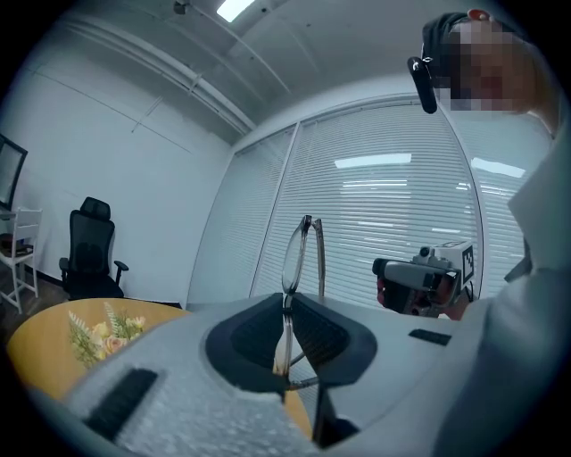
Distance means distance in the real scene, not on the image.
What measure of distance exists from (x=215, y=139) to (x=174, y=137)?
0.621 metres

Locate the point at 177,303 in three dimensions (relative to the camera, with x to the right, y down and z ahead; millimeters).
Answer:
(-1472, 1029, 1391)

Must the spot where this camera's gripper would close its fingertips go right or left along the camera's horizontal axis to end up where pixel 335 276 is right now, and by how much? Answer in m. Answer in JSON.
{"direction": "right", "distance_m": 0.211}

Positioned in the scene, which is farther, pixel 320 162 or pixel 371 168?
pixel 320 162

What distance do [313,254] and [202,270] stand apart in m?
1.253

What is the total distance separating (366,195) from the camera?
59.4cm

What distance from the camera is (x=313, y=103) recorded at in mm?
1061

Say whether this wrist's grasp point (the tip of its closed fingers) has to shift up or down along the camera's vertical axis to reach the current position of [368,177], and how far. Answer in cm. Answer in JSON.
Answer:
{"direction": "up", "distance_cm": 31.4}

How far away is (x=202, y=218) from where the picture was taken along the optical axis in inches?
66.66

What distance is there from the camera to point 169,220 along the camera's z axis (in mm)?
1376

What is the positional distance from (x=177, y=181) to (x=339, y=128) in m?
1.909

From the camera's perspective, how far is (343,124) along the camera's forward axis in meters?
0.818

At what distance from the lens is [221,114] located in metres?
1.425

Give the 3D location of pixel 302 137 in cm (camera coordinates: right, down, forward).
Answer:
(13.2, -76.4, 102.1)

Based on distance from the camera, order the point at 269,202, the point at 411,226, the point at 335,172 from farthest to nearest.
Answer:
the point at 269,202
the point at 335,172
the point at 411,226

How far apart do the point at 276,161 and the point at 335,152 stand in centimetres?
51.7

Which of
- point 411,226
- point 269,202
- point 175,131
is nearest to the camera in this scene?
point 411,226

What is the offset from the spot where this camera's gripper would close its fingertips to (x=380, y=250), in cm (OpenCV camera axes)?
(38.4, 4.3, 38.3)

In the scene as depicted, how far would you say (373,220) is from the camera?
544 millimetres

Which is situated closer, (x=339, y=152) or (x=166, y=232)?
(x=339, y=152)

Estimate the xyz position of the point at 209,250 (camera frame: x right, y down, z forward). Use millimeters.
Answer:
(-824, 245, 1311)

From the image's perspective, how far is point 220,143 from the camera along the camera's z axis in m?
1.814

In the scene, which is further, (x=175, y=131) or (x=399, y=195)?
(x=175, y=131)

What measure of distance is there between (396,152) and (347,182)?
1.081 ft

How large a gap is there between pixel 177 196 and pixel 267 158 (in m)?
1.280

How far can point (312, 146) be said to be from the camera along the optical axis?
91.2 centimetres

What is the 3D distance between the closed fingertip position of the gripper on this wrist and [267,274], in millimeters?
727
